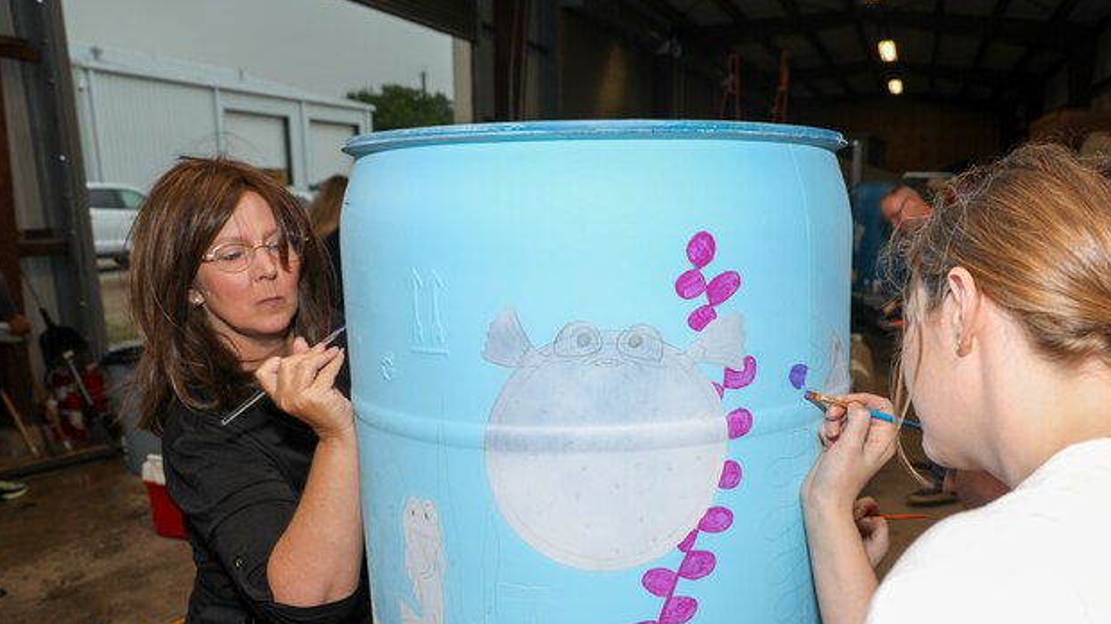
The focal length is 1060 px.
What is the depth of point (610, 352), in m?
1.038
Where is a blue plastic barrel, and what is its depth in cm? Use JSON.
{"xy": [595, 492], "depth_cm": 105.2}
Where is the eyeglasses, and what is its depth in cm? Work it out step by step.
Position in the image: (242, 255)
Edge pixels: (201, 260), (294, 250)
Span in the image = sqrt((294 - 201)^2 + (260 - 250)^2) = 94 px
Real span: about 13.4 cm
Depth = focal length * real span / span in the image = 1060 * 13.4 / 94 = 151.1 cm
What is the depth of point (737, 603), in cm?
112.4
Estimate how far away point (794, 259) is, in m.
1.098
